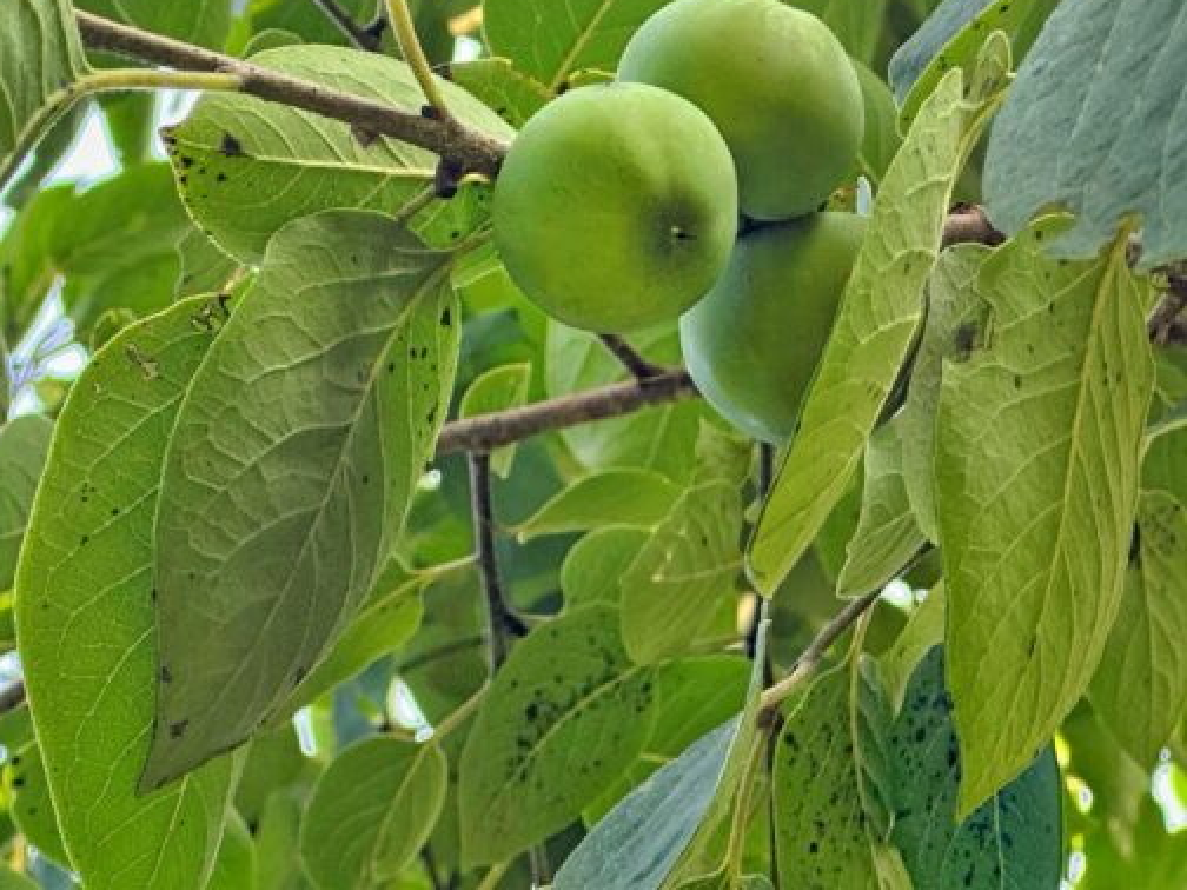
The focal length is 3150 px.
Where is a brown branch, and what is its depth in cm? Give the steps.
Pixel: (630, 389)
Edge pixels: (436, 455), (992, 229)
Apparent span = sqrt((992 - 436)**2 + (455 - 229)**2) = 600 px
Physical span ~ 14.1 cm
Depth = focal length * physical span / apparent span = 3150 * 14.1 / 600 = 74.0 cm
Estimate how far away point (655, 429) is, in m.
0.886
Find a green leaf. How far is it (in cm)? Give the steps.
Pixel: (1037, 497)
Edge pixels: (971, 808), (1065, 262)
Apparent span = sqrt((1065 - 971)**2 + (808 - 262)**2) = 554 px
Physical span ~ 9.2 cm
Depth = focal length * physical span / apparent span = 3150 * 9.2 / 554 = 52.3 cm
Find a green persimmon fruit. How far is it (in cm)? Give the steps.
Pixel: (615, 206)
Edge pixels: (547, 311), (684, 102)
Apparent span = sqrt((684 - 547)**2 + (311 - 102)**2) = 250 px
Physical span ~ 4.3 cm
Depth = focal length * physical span / apparent span = 3150 * 4.3 / 250 = 54.2 cm
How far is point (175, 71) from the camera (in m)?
0.565
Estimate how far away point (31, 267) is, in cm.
102.0
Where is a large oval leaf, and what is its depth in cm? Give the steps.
Pixel: (293, 472)
Edge pixels: (161, 782), (387, 222)
Apparent span = sqrt((387 - 161)**2 + (782 - 222)**2) = 604 px
Physical span ~ 10.8 cm
Depth = focal length * physical span / apparent span = 3150 * 10.8 / 604 = 56.3 cm
